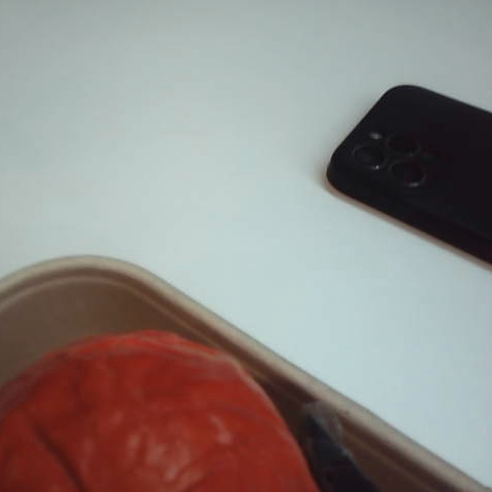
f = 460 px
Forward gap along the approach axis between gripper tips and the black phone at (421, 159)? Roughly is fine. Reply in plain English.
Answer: Only counting the approach direction, the black phone at (421, 159) is forward of the fingertip plane by 14 cm.
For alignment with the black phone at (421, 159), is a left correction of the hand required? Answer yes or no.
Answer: no
